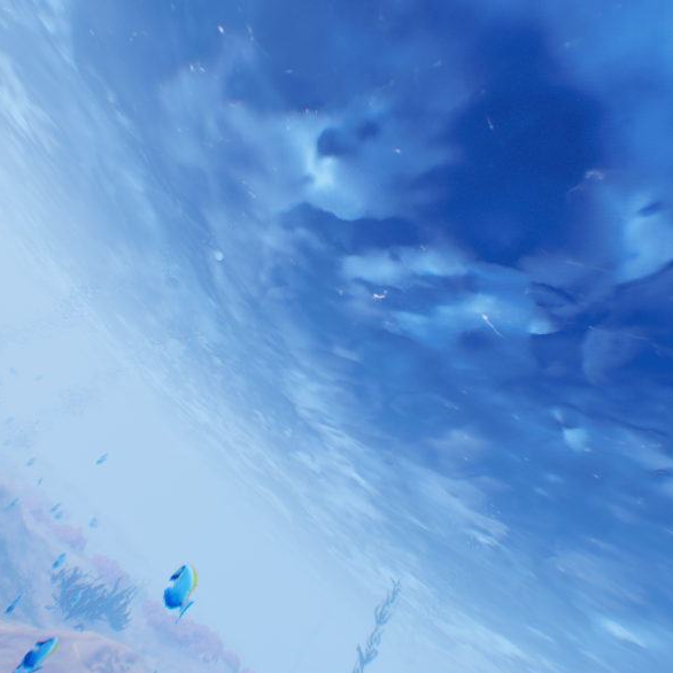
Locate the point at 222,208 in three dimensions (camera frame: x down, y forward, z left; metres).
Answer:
(-4.58, 12.95, 4.10)

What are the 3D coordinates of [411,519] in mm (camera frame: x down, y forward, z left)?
(9705, 19772, -3961)

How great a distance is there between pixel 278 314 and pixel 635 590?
15221mm

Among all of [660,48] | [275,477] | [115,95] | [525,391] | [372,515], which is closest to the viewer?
[660,48]

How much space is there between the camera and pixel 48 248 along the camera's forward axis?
3361 centimetres

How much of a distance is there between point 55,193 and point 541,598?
34.4 meters

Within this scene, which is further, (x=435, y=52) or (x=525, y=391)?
(x=525, y=391)

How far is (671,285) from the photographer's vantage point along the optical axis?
253 inches

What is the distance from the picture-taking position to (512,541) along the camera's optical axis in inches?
583

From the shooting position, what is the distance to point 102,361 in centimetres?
5865

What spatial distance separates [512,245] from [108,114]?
15.3m

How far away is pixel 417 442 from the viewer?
48.0 feet

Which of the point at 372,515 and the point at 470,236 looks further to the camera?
the point at 372,515

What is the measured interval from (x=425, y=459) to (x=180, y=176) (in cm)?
1445

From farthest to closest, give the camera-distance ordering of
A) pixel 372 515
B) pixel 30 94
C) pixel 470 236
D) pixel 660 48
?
pixel 372 515 > pixel 30 94 > pixel 470 236 > pixel 660 48

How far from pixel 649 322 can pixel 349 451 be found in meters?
14.8

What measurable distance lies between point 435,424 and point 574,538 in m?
5.55

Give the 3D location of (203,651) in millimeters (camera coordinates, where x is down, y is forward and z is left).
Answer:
(15656, 18354, 6619)

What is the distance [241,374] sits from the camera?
73.1 feet

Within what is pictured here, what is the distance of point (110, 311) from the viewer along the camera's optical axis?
33.7 m

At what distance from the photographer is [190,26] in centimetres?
903

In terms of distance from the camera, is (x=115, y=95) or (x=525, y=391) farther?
(x=115, y=95)

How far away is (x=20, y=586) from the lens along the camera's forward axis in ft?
35.1
